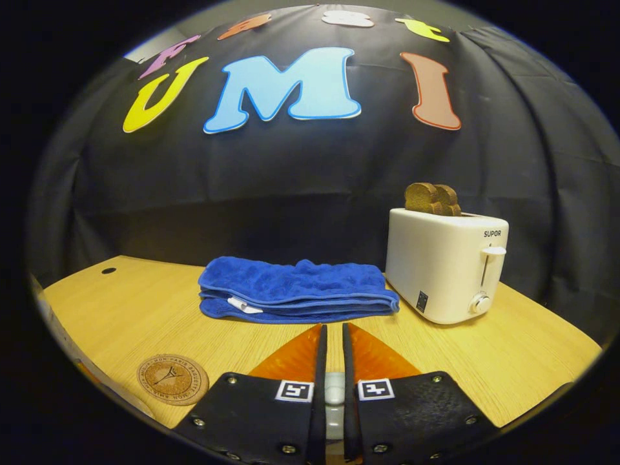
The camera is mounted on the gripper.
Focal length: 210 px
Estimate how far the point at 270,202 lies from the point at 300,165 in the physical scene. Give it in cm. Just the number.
9.7
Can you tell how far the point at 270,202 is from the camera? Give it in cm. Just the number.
38.3
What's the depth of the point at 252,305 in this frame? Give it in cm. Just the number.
24.5
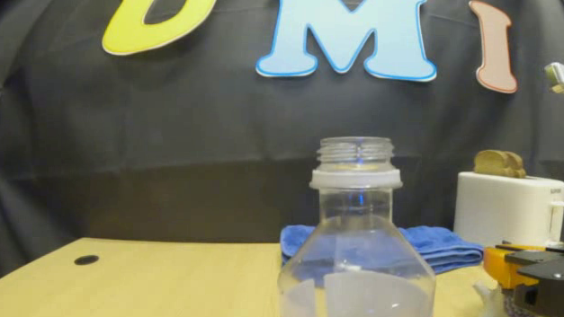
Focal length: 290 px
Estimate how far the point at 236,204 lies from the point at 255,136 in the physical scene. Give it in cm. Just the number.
15.1
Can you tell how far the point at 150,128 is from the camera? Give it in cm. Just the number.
58.0
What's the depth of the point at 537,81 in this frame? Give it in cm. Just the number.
49.0
